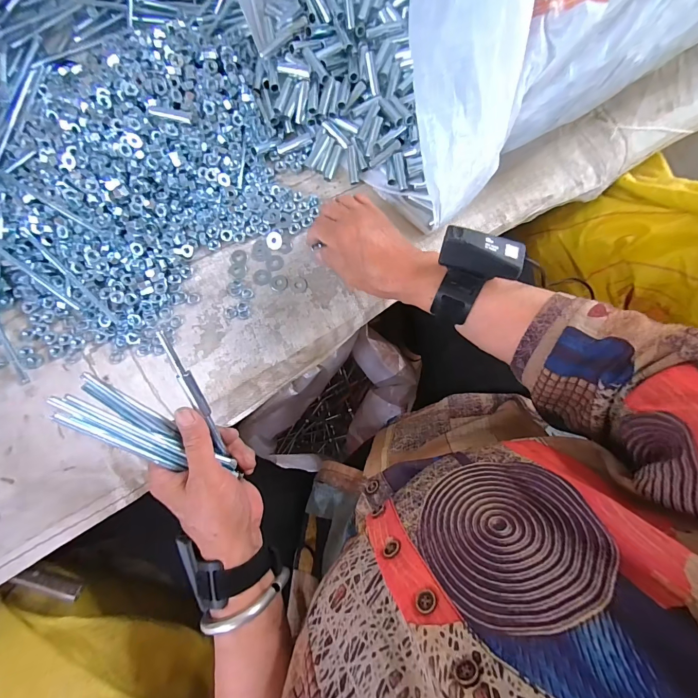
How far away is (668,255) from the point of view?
0.486m

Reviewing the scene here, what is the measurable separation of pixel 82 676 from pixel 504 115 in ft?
2.187

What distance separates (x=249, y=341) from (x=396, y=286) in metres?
0.172

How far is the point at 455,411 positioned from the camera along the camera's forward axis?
0.434 m

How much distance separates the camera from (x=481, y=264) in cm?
32.0

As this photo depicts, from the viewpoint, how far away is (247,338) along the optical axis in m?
0.400

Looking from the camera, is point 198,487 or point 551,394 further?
point 551,394

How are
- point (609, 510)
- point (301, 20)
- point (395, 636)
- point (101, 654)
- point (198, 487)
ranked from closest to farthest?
1. point (609, 510)
2. point (395, 636)
3. point (198, 487)
4. point (101, 654)
5. point (301, 20)

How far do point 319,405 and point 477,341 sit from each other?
47.8cm

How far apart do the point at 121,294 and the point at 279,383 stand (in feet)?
0.629

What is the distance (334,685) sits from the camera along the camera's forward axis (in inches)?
8.75

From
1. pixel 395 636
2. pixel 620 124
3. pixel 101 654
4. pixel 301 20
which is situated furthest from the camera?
pixel 620 124

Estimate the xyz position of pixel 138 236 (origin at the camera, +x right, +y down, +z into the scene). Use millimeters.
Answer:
(-224, -120, 382)

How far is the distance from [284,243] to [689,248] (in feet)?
1.686

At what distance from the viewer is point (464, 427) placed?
40.1cm

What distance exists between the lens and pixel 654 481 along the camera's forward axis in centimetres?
20.1

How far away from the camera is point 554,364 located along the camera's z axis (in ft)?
1.025

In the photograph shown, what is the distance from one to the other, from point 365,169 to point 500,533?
1.315 feet

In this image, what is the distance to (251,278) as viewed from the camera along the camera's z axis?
41.2cm

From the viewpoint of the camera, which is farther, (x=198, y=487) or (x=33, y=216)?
(x=33, y=216)

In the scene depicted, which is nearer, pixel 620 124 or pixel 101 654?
pixel 101 654

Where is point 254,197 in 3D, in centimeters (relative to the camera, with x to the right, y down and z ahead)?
(-10.9, -17.6, 41.8)

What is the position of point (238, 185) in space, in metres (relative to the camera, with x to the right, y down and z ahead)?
(-0.127, -0.188, 0.415)
